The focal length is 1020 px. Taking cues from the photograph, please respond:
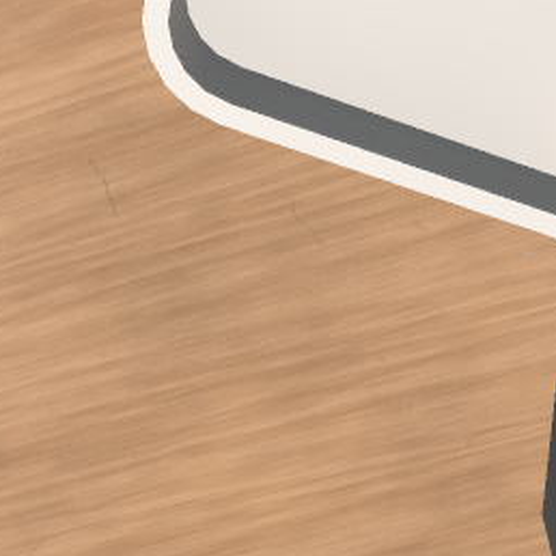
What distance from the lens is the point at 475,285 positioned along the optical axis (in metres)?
0.27

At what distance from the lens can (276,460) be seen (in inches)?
11.82

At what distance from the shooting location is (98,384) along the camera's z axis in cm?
29.0

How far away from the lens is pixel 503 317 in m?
0.27
